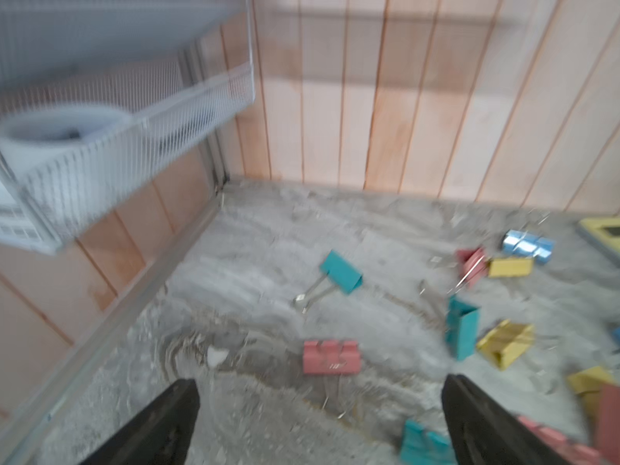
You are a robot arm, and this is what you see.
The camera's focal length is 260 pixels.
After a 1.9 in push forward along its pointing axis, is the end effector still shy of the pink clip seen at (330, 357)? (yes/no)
Yes
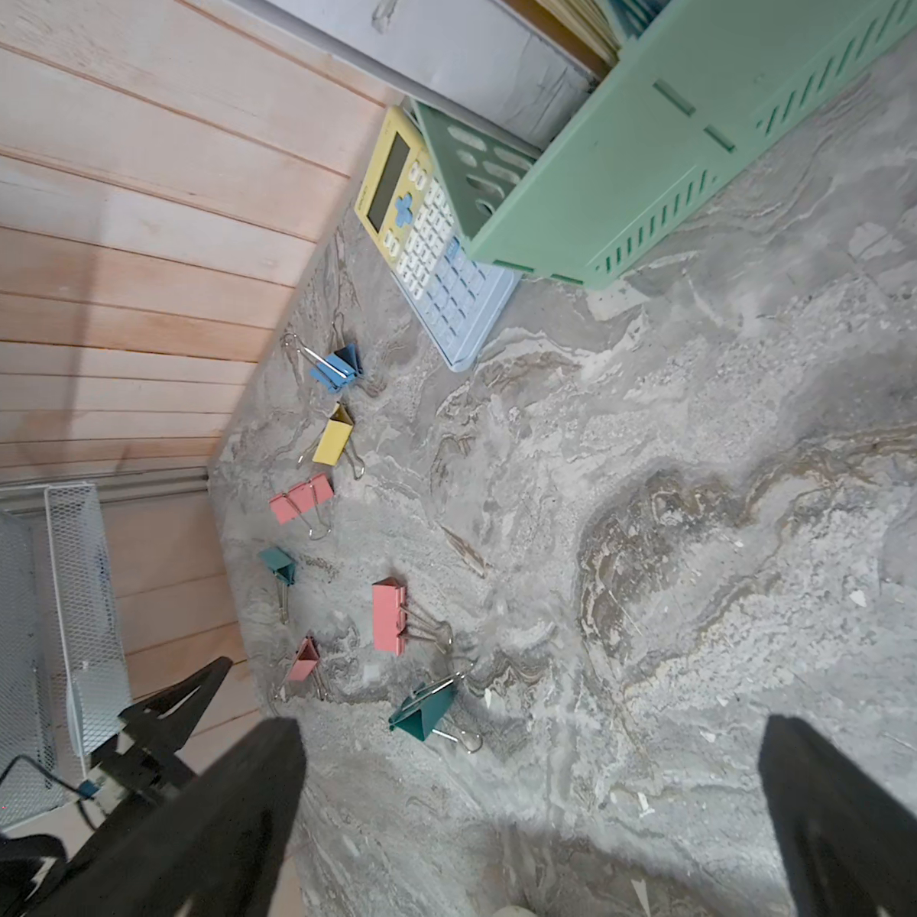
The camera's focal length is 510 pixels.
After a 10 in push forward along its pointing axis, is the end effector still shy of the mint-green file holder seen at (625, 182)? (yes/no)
No
